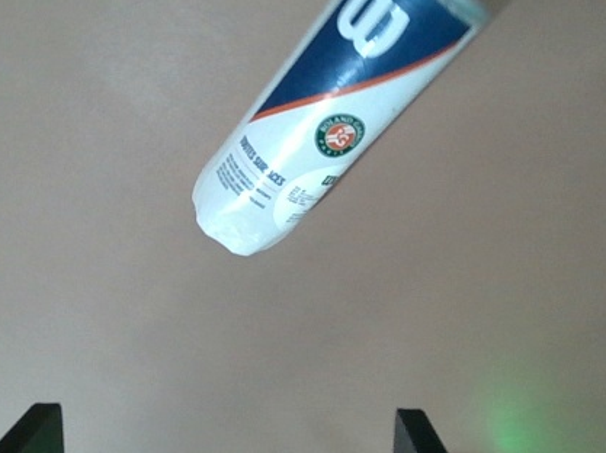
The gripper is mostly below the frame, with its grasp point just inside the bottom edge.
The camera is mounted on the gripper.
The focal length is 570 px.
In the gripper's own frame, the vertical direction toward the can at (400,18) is up.
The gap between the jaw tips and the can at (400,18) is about 22.1 cm.
